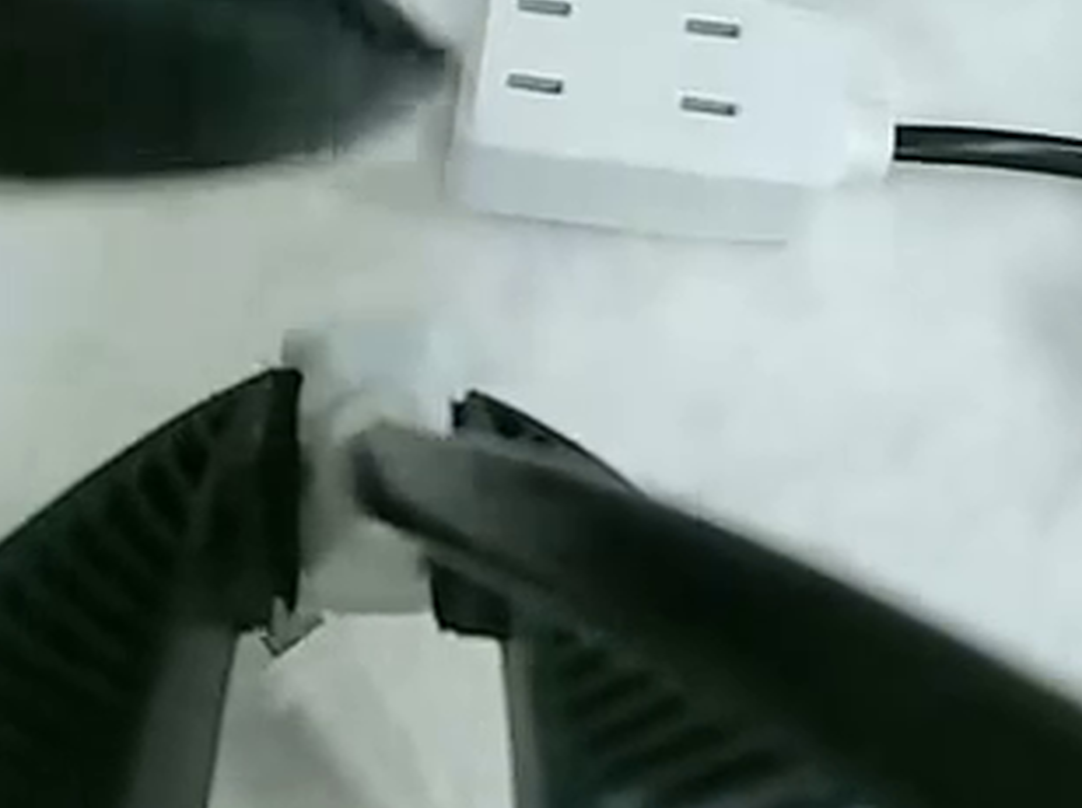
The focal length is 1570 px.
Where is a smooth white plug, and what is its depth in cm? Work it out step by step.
Location: (632, 103)
Edge pixels: (466, 81), (890, 134)
Apparent span = √((890 − 466)² + (134 − 81)²) = 427 px
Physical span ≈ 5.7 cm
Distance from the camera = focal length × physical span / apparent span = 1570 × 5.7 / 427 = 21.0 cm
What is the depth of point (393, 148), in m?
0.213
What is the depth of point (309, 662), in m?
0.179
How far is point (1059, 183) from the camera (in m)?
0.209
